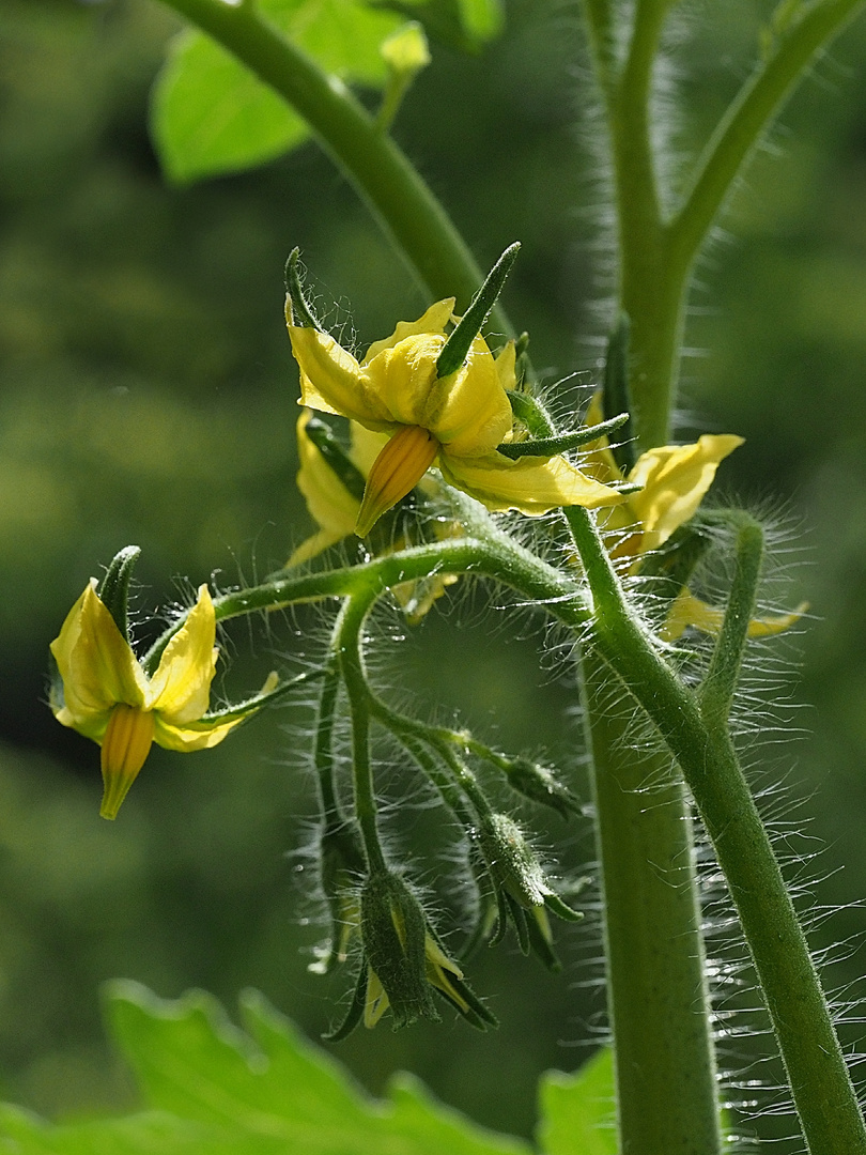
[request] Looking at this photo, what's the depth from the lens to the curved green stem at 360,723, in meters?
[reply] The curved green stem at 360,723 sits about 0.150 m away.
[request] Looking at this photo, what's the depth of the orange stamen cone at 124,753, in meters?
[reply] The orange stamen cone at 124,753 sits about 0.138 m away.
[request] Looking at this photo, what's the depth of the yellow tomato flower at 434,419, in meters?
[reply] The yellow tomato flower at 434,419 sits about 0.130 m away.
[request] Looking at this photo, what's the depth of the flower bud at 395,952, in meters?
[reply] The flower bud at 395,952 sits about 0.142 m away.
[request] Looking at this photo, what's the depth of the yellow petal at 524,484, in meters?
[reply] The yellow petal at 524,484 sits about 0.130 m away.
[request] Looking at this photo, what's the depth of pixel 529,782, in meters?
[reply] Pixel 529,782 sits about 0.147 m away.
